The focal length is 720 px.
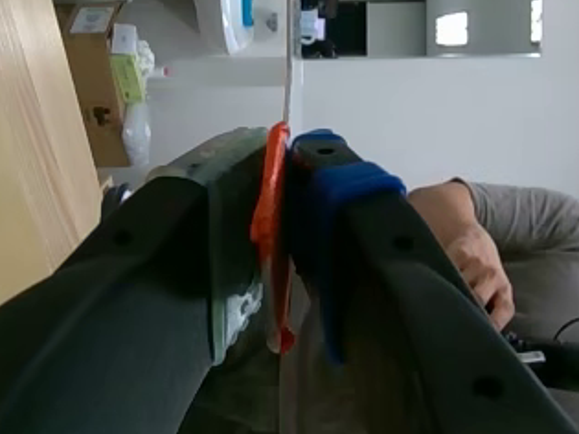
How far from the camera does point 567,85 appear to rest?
7.830 ft

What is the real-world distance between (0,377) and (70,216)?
0.528m

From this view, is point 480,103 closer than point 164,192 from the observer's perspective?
No

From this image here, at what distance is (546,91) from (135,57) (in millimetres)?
1376

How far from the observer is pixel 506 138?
244.7 centimetres

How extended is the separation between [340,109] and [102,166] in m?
0.808

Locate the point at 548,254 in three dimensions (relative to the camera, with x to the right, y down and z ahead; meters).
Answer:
(0.375, 0.055, 1.025)

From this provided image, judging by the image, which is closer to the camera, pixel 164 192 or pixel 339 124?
pixel 164 192

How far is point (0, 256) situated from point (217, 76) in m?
2.145

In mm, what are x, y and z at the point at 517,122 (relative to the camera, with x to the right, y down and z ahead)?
(794, -328, 2430)

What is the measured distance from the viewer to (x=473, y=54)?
8.270 ft

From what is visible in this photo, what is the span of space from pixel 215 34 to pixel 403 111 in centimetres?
71.5

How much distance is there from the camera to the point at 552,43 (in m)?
2.357

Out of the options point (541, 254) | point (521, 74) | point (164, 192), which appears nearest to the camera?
point (164, 192)

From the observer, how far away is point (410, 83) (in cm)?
242.9

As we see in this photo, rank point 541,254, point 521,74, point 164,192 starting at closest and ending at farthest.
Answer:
point 164,192
point 541,254
point 521,74

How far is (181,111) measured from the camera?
7.780 ft

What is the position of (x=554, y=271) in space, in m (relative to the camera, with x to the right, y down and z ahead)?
(0.379, 0.078, 1.014)

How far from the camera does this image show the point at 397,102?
96.30 inches

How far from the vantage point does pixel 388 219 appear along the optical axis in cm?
8.9

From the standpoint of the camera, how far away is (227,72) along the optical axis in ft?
7.400

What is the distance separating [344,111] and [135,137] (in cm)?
71.5
